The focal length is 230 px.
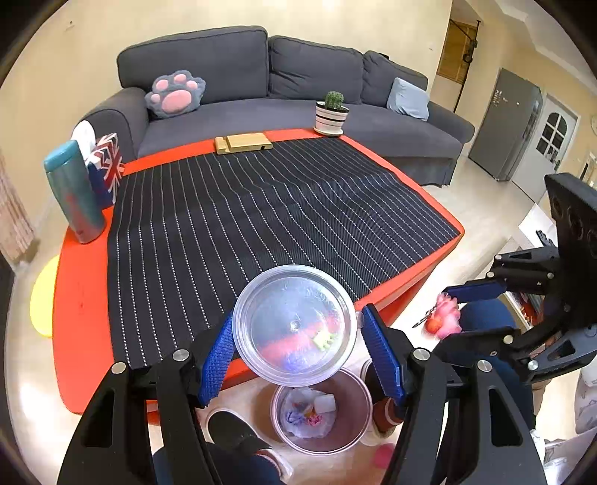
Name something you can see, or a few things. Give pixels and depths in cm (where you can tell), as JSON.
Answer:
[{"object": "black striped mat", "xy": [261, 209], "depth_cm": 33.8}, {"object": "wooden block", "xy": [243, 143], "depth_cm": 46.9}, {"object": "orange table", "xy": [86, 310]}, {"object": "trash bin", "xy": [350, 418], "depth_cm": 44.3}, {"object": "grey sofa", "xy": [261, 74], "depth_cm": 95.3}, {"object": "teal bottle", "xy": [74, 190]}]

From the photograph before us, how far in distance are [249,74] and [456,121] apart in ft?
4.997

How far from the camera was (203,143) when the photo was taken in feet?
1.603

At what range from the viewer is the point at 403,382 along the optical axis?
0.212ft

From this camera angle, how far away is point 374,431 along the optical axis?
0.448m

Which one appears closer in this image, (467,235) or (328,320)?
(328,320)

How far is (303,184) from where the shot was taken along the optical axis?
1.282 feet

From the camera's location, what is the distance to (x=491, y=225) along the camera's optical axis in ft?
4.540

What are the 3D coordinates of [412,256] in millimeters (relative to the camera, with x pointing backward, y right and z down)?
(-318, 167, 5)

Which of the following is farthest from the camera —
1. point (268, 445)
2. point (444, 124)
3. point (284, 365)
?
point (444, 124)

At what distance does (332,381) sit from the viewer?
1.651ft

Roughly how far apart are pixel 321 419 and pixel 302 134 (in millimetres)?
785

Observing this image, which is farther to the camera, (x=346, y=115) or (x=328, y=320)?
(x=346, y=115)

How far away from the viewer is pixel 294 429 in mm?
474

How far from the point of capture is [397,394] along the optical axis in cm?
6.3

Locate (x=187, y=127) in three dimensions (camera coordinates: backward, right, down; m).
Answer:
(-0.666, -0.409, -0.453)

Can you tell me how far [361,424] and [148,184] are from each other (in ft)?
2.161

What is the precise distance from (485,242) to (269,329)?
169.8 cm
